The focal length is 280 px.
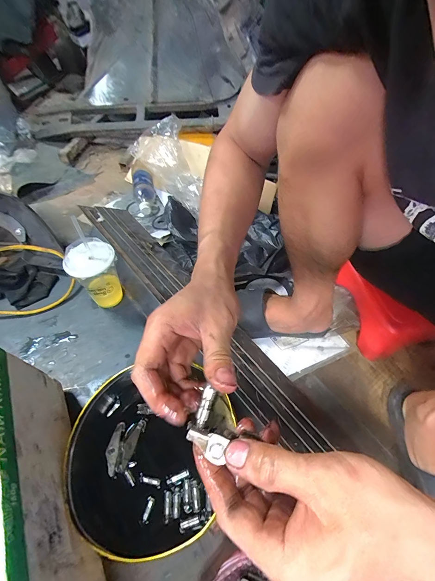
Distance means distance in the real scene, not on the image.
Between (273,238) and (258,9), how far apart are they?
0.910 m

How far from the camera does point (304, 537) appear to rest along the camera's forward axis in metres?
0.145

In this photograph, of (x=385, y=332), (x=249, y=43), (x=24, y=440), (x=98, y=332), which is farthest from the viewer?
(x=249, y=43)

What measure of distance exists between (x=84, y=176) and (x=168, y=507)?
1.045 m

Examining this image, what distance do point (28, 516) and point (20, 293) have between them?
0.500m

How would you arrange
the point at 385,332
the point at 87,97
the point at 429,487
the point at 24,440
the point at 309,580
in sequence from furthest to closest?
the point at 87,97 → the point at 385,332 → the point at 429,487 → the point at 24,440 → the point at 309,580

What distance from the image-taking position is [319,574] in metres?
0.135

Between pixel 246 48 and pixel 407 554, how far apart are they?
124.8 centimetres

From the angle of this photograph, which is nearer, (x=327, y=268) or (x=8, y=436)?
(x=8, y=436)

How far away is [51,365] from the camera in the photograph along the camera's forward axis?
544 mm

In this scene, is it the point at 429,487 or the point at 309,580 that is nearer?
the point at 309,580

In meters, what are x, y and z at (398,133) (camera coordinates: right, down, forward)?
(0.136, -0.118, 0.208)

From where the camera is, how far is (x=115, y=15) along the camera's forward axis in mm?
1156

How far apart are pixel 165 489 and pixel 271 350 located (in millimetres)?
297

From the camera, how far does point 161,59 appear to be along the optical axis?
0.984 meters

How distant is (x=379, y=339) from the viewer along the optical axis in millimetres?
508

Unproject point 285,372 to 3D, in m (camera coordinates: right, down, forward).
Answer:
(0.131, 0.157, 0.532)

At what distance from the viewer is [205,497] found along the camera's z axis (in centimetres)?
38.5

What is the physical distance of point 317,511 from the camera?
5.81 inches

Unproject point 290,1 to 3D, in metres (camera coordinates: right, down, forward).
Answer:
(0.055, -0.217, 0.208)

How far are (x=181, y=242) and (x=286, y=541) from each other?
1.933 ft

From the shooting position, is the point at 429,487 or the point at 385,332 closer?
the point at 429,487

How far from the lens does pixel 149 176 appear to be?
0.840 meters
